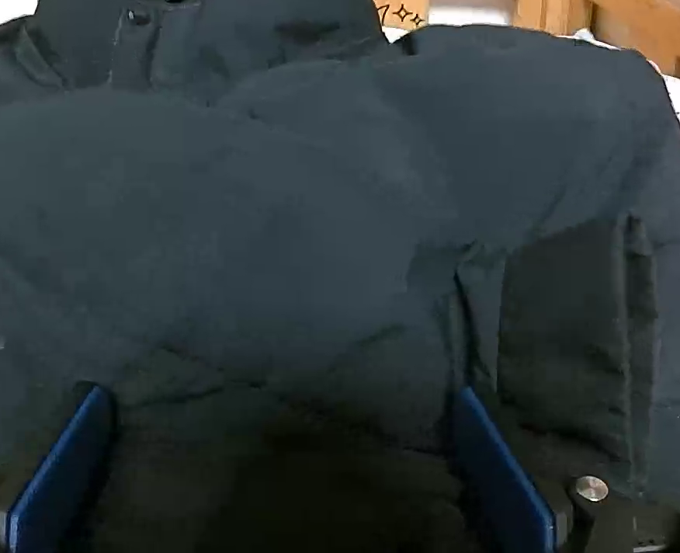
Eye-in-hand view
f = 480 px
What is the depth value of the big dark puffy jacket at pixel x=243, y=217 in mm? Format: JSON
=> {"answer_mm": 124}
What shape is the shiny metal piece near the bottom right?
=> It is round, like a small disc.
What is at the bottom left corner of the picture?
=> It is one of the gripper's fingers, with a blue edge.
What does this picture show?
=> A close view of a dark, padded-looking garment filling most of the frame, with two blue-edged gripper fingers at the bottom and bits of wood and white along the top.
